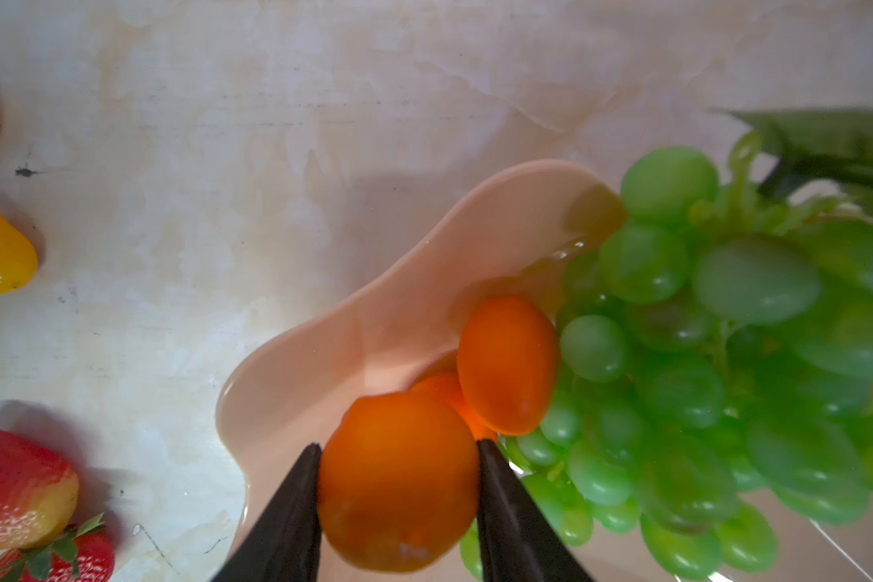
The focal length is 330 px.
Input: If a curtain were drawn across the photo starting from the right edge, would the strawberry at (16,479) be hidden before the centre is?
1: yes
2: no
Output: 2
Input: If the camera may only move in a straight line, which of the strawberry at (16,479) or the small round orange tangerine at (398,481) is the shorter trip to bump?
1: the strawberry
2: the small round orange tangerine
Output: 2
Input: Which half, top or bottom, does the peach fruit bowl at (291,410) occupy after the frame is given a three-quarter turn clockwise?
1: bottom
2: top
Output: 1
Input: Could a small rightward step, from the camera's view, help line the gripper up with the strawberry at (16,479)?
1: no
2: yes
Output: 1
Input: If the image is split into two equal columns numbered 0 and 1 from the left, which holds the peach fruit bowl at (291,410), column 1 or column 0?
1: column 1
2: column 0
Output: 2
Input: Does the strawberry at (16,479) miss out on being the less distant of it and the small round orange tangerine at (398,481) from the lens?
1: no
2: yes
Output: 2
